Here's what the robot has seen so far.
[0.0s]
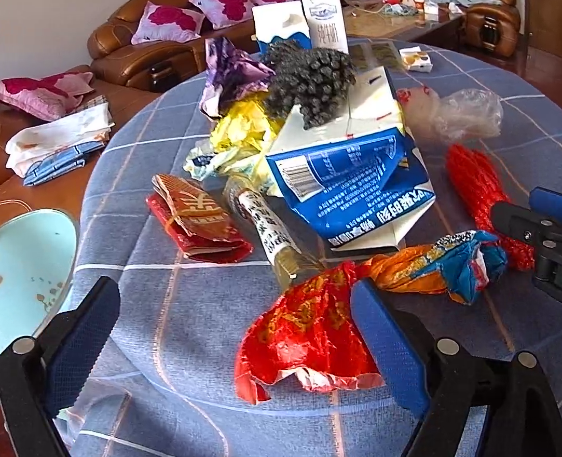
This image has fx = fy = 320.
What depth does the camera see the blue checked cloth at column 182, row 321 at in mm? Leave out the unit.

162

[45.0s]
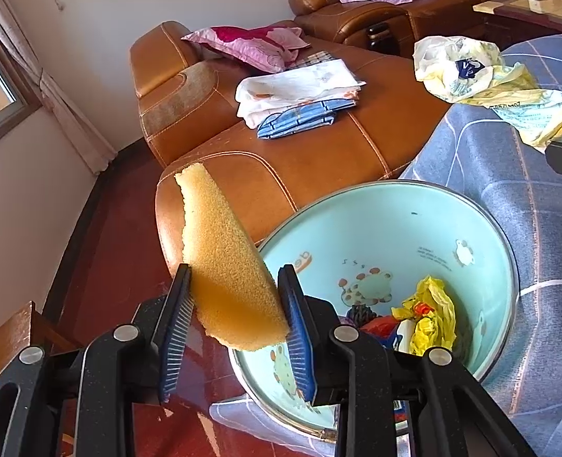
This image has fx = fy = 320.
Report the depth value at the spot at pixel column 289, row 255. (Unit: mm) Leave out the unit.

300

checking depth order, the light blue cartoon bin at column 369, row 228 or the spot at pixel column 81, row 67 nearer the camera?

light blue cartoon bin at column 369, row 228

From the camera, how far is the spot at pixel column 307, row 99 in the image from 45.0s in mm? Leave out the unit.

837

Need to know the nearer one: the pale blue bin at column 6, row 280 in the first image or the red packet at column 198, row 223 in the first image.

red packet

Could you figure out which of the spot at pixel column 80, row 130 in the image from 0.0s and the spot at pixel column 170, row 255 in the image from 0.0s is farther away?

spot at pixel column 80, row 130 in the image from 0.0s

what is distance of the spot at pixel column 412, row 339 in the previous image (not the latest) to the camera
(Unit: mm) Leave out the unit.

78

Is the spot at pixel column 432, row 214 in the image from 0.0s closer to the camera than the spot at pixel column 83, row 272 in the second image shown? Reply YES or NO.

YES

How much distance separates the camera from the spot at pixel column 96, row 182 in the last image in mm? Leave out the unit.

2095

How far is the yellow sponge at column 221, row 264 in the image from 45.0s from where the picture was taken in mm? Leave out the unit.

110

